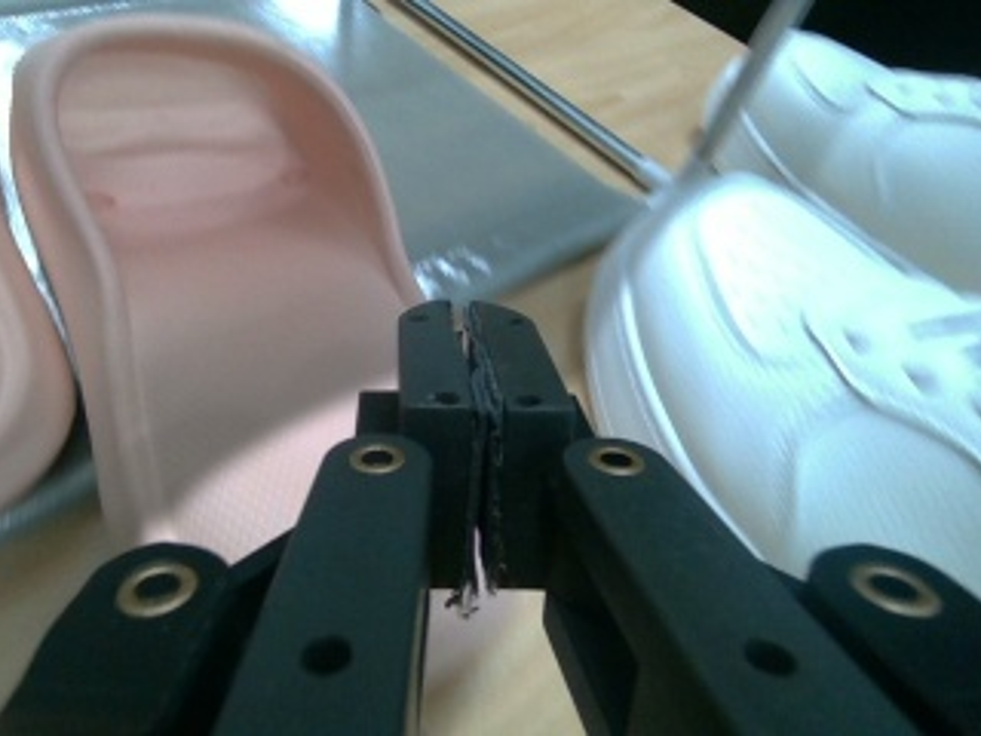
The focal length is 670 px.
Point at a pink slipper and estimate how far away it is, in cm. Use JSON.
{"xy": [206, 197], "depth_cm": 19.9}
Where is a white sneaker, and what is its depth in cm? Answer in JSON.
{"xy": [844, 394], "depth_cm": 15.6}
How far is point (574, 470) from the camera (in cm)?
6.9
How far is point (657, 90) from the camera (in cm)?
37.8
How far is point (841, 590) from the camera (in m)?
0.055
